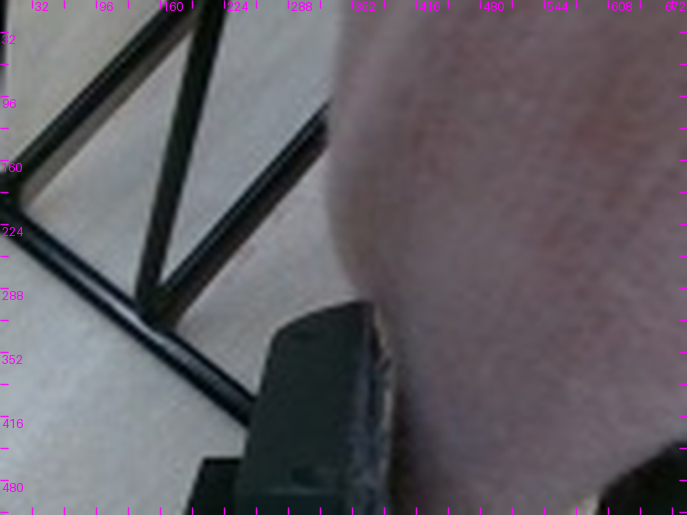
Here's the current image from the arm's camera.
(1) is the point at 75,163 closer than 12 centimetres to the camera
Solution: nope
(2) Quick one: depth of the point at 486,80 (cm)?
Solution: Close to 8.3 centimetres.
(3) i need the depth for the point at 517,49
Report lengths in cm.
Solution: About 8.0 centimetres from the camera.
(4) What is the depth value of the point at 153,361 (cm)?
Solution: Close to 17.6 centimetres.
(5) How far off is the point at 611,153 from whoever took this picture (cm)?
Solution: About 7.8 centimetres.
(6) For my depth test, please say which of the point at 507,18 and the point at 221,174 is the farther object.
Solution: It's the point at 221,174.
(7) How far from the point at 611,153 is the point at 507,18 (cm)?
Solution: Around 1.2 centimetres, point to point.
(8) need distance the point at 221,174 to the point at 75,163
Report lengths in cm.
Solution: Around 2.4 centimetres, point to point.
